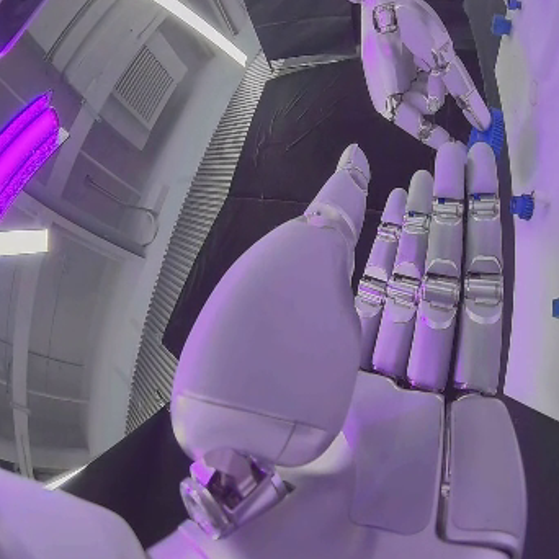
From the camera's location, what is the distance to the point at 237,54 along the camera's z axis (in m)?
1.507

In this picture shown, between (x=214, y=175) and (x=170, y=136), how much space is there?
90.6 cm

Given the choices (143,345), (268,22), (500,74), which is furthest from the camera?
(143,345)

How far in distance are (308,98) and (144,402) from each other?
6.260ft

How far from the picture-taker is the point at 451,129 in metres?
0.568

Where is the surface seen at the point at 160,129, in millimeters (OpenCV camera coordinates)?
(-1243, -1127, 1900)

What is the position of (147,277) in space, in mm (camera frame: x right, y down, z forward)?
(-1090, 12, 1716)

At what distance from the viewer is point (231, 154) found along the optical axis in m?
1.392

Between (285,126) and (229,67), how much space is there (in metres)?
1.417

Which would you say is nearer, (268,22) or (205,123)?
(268,22)

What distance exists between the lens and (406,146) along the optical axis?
26.52 inches

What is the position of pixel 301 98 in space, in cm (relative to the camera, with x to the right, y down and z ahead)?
(9.2, -78.2, 104.1)

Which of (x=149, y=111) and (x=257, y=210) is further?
(x=149, y=111)

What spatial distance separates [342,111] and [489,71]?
76.0 cm

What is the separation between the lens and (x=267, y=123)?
1164mm

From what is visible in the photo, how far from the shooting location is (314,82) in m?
1.010

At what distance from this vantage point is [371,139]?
763 mm

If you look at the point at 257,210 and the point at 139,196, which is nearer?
the point at 257,210

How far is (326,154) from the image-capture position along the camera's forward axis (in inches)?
34.71

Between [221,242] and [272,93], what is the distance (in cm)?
80.0

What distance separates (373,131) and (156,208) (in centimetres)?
178.8

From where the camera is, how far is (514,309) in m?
0.144

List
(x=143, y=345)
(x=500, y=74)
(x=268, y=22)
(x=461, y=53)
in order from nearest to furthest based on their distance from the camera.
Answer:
(x=500, y=74), (x=461, y=53), (x=268, y=22), (x=143, y=345)
